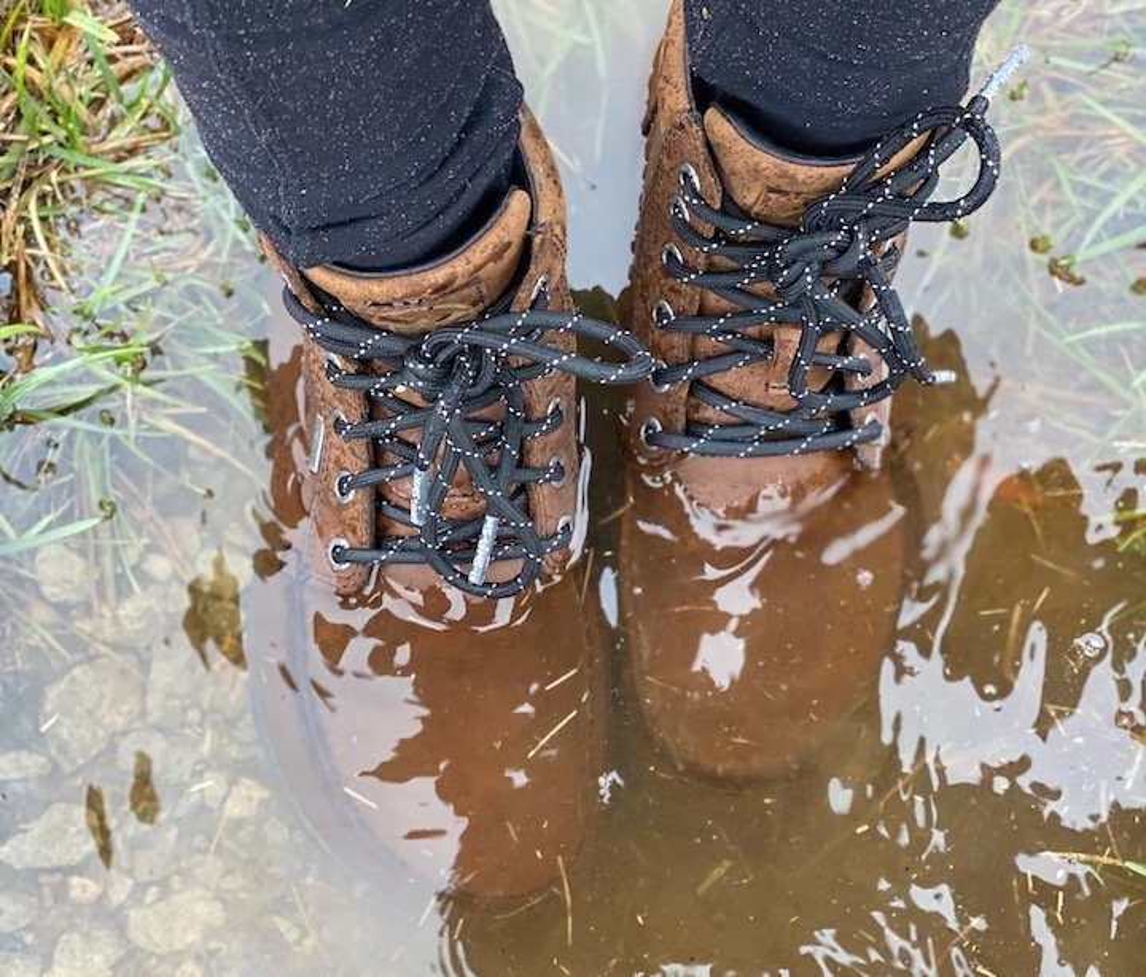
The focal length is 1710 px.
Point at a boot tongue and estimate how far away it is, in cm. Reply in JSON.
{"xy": [774, 206], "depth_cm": 49.2}
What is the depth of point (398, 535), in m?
0.58
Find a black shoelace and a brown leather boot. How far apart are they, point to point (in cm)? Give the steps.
Black shoelace: at (817, 290), depth ~ 51.1 cm
Brown leather boot: at (456, 552), depth ~ 56.9 cm
Difference in the image plane ~ 13.8 cm
Depth difference = 56.9 - 51.1 = 5.8 cm
Total distance = sqrt(difference in the image plane**2 + depth difference**2) = sqrt(13.8**2 + 5.8**2) = 15.0 cm
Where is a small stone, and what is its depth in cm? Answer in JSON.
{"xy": [88, 710], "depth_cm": 60.4}
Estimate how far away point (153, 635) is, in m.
0.61
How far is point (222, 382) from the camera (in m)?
0.63
